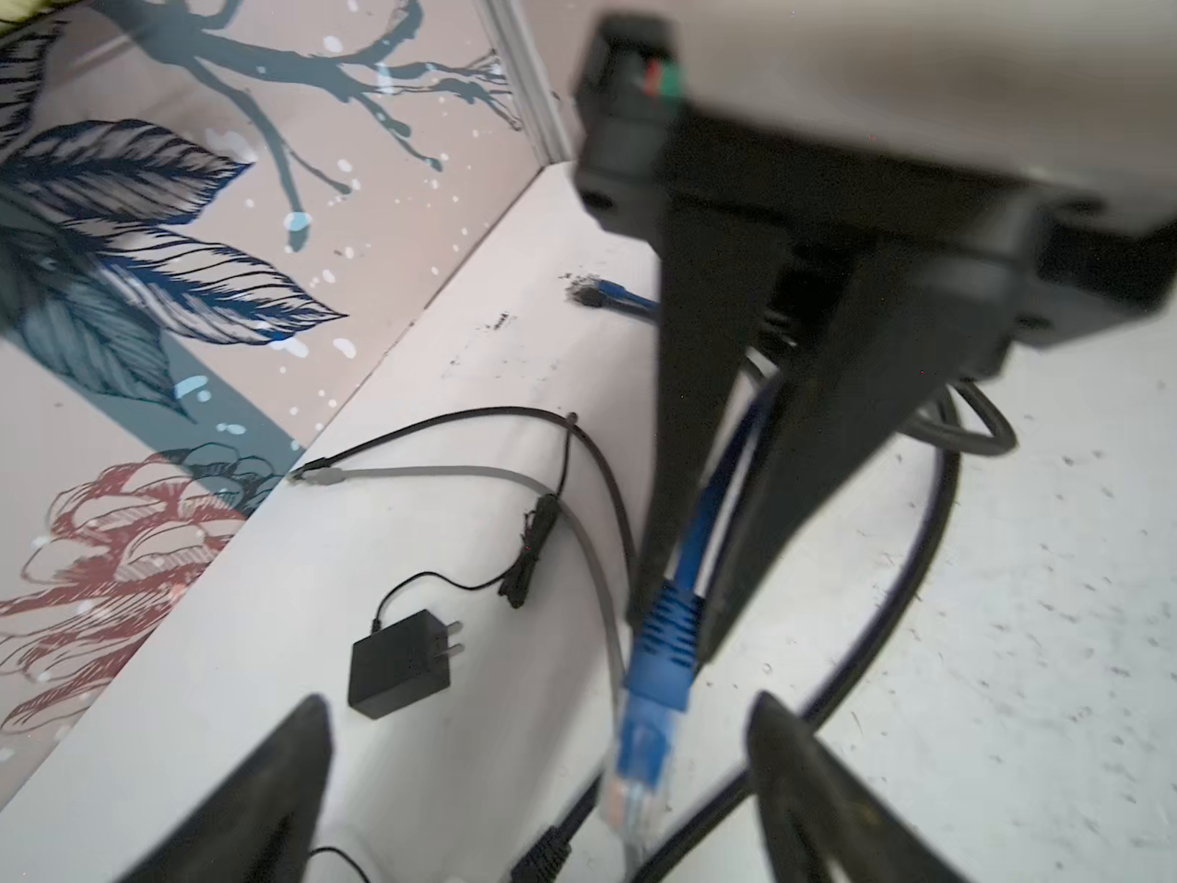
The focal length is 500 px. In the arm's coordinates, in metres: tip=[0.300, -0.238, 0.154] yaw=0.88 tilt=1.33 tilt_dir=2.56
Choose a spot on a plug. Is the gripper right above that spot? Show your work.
Plug: pixel (659, 664)
Going straight down, the gripper lands at: (693, 857)
Gap right in the image ≈ 0.025 m (measured parallel to the ground, though from here the point appears left of the landing spot)
Gap up in the image ≈ 0.008 m
Image right, in the arm's axes = (cos(yaw), sin(yaw)) = (cos(0.88), sin(0.88)) = (0.637, 0.771)
Image up, in the arm's axes = (-sin(yaw), cos(yaw)) = (-0.771, 0.637)
Move = gap right × image right + gap up × image up = 0.025 × (0.637, 0.771) + 0.008 × (-0.771, 0.637) = (0.010, 0.024) m
Goal = tip + move = (0.300, -0.238) + (0.010, 0.024) = (0.310, -0.214) m
Distance to move = √(0.010² + 0.024²) = 0.026 m
Lined up (within 0.02 m)? 0.026 ≥ 0.02, so no
